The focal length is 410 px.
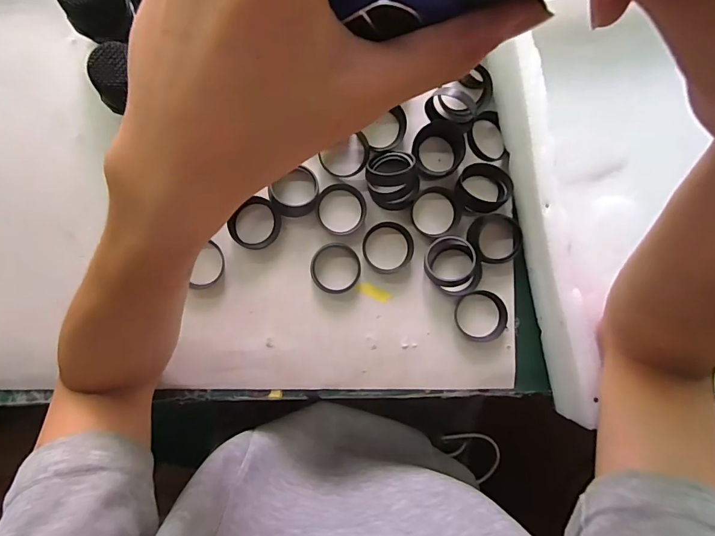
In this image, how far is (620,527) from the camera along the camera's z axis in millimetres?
256

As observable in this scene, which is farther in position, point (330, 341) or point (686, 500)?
point (330, 341)

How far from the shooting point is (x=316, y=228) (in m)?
0.359

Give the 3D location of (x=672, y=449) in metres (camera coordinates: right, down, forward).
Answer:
(0.204, 0.118, 0.278)

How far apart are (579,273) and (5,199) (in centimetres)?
49.9

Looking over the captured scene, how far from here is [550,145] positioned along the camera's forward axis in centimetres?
32.9

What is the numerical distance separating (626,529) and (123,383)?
1.072ft

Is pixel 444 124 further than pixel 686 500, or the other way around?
pixel 444 124

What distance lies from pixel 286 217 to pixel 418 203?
4.63 inches

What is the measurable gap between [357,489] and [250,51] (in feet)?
1.275

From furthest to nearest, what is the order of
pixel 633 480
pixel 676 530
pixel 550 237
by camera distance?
pixel 550 237 → pixel 633 480 → pixel 676 530

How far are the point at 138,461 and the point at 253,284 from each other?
0.155 meters

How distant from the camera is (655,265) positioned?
0.239 m

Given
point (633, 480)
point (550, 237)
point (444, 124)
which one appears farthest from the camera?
point (444, 124)

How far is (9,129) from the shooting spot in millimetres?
348

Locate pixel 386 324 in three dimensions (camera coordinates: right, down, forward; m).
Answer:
(0.025, 0.049, 0.363)

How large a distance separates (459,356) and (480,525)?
0.420 feet

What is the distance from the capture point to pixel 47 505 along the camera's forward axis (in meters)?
0.215

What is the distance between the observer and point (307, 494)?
37.7 centimetres

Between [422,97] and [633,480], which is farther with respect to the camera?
[422,97]

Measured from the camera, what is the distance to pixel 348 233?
1.187 feet

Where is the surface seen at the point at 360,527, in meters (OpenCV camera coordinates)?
(0.002, 0.227, 0.361)

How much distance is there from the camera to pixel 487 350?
0.369m
